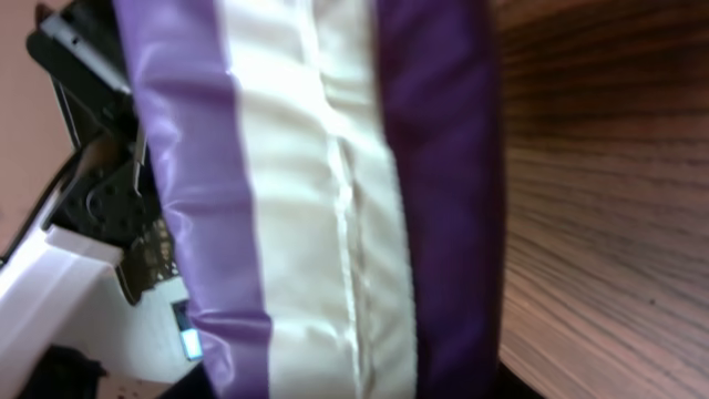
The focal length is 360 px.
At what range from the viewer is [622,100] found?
0.133m

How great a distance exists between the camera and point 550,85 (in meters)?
0.157

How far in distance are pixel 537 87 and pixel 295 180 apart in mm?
144

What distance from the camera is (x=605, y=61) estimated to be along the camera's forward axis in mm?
135

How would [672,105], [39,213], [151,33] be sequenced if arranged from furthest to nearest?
[39,213] → [672,105] → [151,33]

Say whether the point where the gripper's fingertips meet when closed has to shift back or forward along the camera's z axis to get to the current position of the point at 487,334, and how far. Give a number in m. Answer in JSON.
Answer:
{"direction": "back", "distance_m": 0.024}

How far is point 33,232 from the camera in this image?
0.801ft

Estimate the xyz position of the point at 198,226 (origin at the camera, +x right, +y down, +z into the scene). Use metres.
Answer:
(-0.027, 0.005, 0.064)

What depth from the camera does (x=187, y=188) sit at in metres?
0.064

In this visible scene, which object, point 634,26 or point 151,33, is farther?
point 634,26

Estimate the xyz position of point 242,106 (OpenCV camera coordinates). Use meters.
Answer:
(-0.019, -0.016, 0.064)

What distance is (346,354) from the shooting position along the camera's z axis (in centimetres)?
6.6

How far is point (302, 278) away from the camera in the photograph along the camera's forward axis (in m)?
0.064

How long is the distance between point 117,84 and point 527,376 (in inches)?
11.82

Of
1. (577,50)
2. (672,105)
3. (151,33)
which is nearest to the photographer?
(151,33)

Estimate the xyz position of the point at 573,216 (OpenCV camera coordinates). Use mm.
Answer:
(100, 9, 160)

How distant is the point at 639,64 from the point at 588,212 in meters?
0.060

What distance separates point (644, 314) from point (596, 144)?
7.0 centimetres

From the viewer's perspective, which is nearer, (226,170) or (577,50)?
(226,170)

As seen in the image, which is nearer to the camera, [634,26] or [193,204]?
[193,204]

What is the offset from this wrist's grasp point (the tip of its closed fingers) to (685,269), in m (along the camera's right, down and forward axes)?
(0.118, -0.009, 0.031)

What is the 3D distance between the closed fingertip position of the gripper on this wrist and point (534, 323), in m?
0.143

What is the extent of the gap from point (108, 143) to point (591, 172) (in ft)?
0.921

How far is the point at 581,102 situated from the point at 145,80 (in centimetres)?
15.6

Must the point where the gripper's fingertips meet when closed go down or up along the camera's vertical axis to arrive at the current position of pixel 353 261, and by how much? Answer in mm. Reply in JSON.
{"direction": "up", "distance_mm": 23}

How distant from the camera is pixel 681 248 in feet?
0.412

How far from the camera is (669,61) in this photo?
118mm
